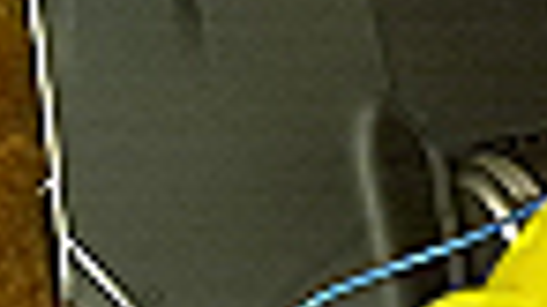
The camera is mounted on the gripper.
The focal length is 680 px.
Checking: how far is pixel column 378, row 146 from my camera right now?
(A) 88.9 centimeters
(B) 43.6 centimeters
B
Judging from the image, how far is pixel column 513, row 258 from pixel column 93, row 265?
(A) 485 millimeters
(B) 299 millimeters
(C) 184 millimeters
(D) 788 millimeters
B
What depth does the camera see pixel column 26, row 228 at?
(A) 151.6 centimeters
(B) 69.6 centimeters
B
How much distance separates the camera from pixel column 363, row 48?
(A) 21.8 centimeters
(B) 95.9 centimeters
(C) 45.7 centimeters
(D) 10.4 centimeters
C
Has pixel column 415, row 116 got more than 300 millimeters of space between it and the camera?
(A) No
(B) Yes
B
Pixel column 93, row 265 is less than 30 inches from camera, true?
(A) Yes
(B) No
A
